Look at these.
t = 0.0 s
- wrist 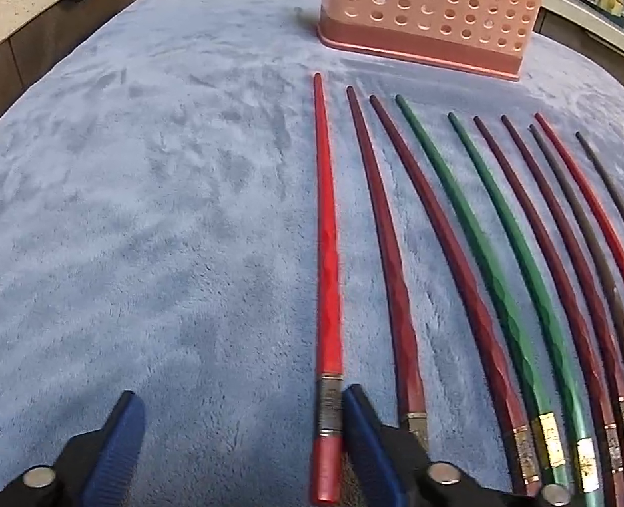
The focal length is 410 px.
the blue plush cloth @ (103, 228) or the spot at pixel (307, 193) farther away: The spot at pixel (307, 193)
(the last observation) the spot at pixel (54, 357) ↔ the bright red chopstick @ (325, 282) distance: 0.098 metres
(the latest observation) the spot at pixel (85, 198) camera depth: 0.160 metres
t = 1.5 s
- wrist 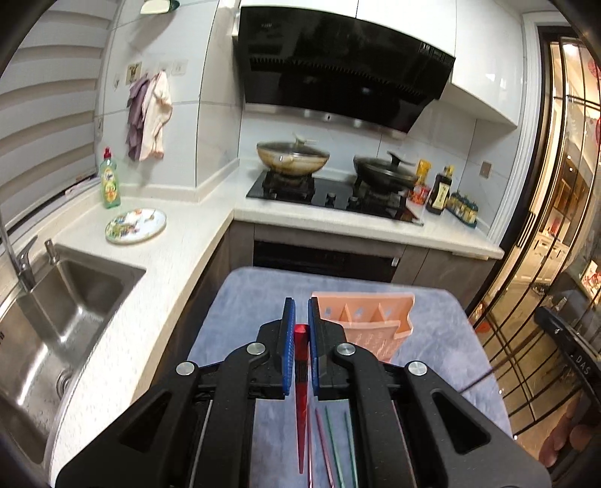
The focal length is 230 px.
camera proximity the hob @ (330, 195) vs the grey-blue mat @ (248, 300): The grey-blue mat
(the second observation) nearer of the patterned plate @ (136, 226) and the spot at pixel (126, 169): The patterned plate @ (136, 226)
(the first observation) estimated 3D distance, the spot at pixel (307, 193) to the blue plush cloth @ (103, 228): 0.087 metres
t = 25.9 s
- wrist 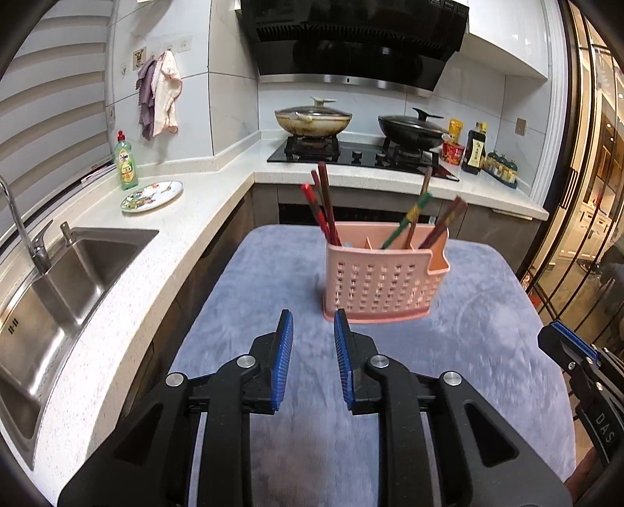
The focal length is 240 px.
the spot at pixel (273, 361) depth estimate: 0.083 metres
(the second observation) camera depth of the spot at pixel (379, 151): 1.205 metres
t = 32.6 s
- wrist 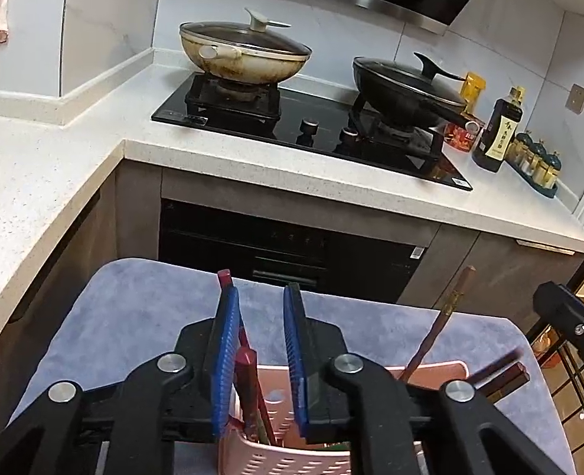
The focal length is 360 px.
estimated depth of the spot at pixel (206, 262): 0.799 metres
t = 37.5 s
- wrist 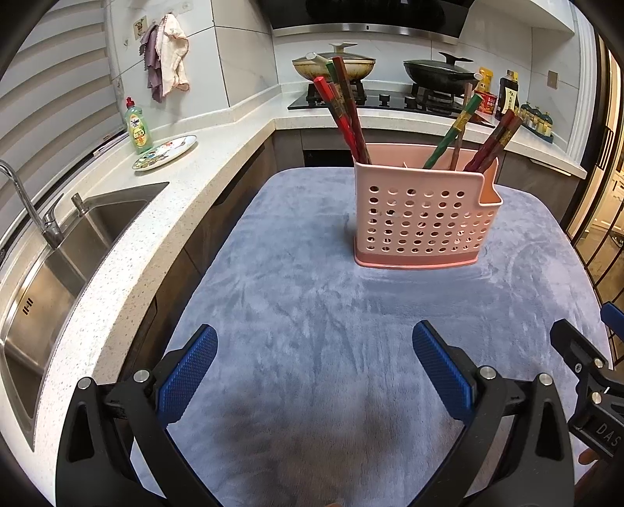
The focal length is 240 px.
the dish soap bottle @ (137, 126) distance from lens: 0.576 metres
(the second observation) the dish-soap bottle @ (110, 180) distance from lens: 0.589 metres
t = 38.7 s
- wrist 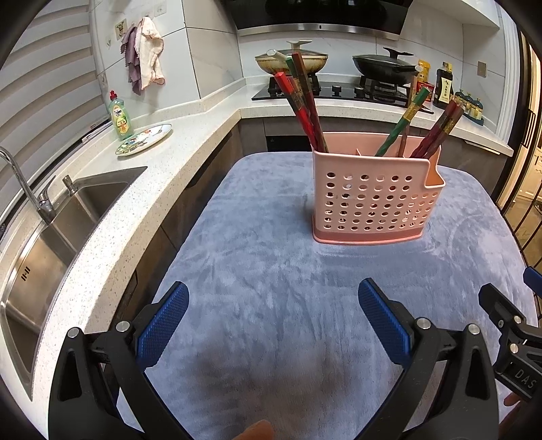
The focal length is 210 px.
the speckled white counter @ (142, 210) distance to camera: 0.293 metres
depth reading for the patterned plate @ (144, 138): 0.550 metres
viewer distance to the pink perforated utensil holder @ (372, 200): 0.227 metres
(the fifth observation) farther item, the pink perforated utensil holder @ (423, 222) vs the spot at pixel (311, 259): The spot at pixel (311, 259)
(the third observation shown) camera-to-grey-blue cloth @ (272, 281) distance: 0.443 metres
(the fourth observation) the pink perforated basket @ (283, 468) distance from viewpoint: 0.228 metres
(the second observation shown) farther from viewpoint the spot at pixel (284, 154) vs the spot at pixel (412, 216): The spot at pixel (412, 216)
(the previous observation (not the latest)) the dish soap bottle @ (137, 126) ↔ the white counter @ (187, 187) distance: 0.533 metres
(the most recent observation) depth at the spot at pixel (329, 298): 0.235 metres
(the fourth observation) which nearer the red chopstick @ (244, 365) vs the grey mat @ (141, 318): The red chopstick
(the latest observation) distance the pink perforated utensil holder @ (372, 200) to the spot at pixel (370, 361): 0.189 metres
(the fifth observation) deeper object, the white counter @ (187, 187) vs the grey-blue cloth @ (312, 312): The white counter
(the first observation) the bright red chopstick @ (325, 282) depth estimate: 0.147 metres
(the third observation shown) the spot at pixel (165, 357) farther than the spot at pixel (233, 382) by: 0.256 metres
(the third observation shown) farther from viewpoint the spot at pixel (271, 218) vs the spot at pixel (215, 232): The spot at pixel (271, 218)
